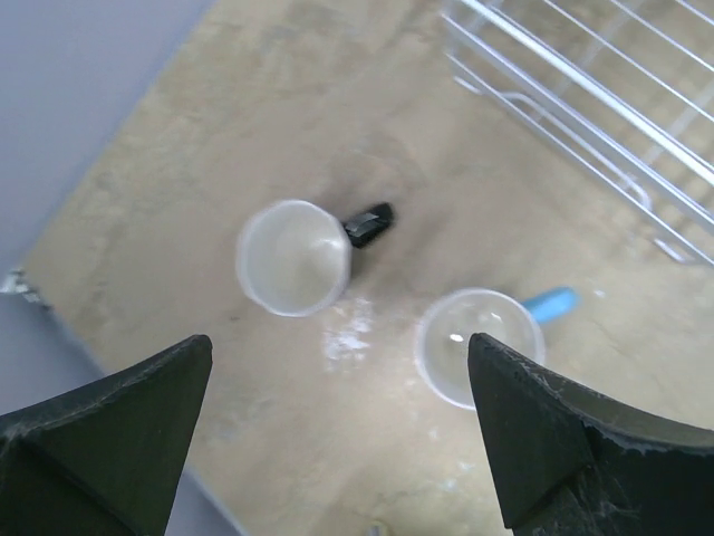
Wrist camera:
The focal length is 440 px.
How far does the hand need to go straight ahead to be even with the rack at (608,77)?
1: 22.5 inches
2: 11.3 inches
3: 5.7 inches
2
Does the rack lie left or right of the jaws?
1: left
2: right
2
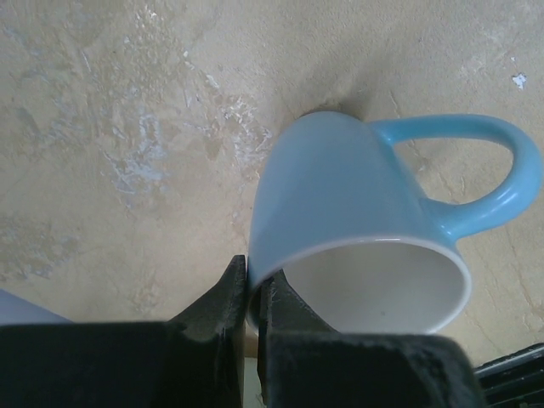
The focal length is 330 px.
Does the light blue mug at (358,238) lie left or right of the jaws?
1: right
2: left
1
